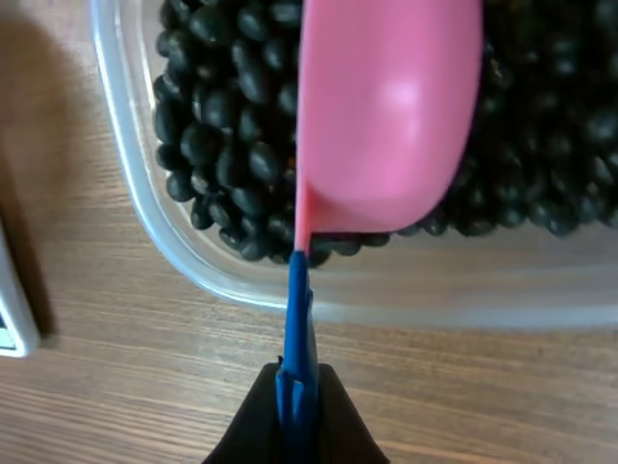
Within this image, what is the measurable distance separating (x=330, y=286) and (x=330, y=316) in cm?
1.4

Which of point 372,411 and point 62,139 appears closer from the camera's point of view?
point 372,411

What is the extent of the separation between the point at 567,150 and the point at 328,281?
10.7 cm

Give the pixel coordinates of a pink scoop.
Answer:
[388, 116]

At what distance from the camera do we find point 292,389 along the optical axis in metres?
0.072

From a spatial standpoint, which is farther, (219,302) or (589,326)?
(219,302)

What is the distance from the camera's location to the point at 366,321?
0.601 ft

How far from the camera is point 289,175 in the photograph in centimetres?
11.1

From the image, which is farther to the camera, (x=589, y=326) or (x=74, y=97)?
(x=74, y=97)

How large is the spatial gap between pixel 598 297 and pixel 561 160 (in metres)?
0.072

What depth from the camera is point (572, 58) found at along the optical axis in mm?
97

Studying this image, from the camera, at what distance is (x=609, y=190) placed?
0.328 feet

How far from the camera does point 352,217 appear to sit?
101 mm

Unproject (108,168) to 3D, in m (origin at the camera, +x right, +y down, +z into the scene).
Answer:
(-0.104, -0.033, 0.213)

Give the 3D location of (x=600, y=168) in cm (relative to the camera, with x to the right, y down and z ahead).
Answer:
(6.9, -1.5, 10.0)

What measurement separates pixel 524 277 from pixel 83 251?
22.4cm

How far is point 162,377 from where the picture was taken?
0.783 ft

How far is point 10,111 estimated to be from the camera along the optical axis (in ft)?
0.747
